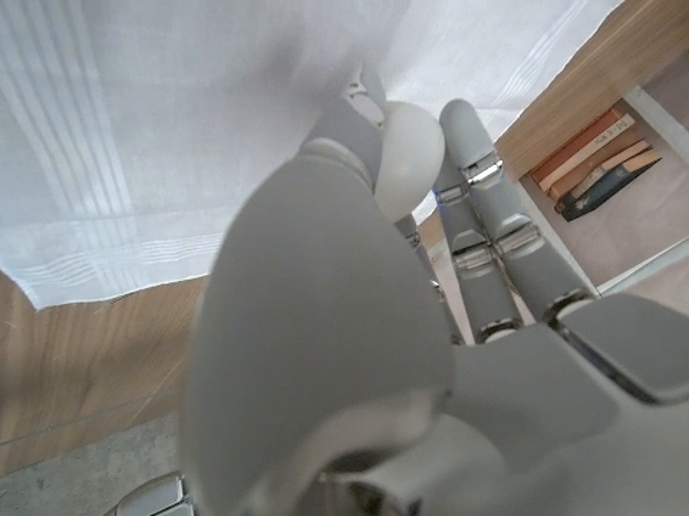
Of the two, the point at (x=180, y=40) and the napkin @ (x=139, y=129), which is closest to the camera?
point at (x=180, y=40)
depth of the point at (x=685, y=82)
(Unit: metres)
0.338
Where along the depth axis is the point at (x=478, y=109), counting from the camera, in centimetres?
27.9
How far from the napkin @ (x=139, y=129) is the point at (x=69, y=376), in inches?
13.6
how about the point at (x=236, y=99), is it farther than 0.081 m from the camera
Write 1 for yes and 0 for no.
1
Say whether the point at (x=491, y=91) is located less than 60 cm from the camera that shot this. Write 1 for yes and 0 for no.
1
